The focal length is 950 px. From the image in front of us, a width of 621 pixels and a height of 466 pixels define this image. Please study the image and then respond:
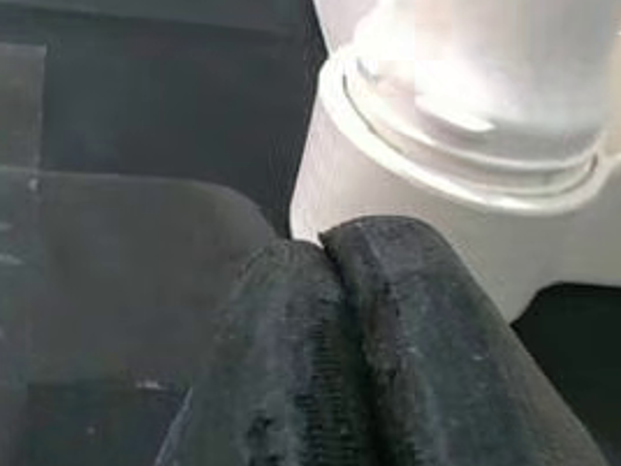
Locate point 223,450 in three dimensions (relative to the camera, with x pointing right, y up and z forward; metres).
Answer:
(-0.006, -0.015, 0.066)

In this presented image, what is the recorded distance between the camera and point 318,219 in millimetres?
197

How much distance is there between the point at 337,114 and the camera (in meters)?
0.18

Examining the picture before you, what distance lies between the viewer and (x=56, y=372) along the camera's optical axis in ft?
0.55

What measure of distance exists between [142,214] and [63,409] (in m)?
0.05

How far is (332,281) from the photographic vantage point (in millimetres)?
80

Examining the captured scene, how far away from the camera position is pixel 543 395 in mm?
68

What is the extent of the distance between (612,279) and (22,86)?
15.0cm

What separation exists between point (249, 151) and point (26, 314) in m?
0.07

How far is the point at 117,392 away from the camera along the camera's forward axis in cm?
16.6

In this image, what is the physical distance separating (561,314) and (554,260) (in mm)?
15

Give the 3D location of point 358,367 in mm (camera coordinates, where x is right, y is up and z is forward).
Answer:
(4, -10, 70)

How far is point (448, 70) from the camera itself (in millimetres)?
171

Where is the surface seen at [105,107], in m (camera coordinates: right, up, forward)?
(-0.051, 0.032, 0.229)

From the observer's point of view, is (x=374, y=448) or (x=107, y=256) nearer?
(x=374, y=448)

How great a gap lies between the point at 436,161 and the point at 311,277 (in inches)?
4.00

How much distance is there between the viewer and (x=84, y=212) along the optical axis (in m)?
0.20

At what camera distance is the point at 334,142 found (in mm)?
186

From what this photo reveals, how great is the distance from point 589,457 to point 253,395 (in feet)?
0.08
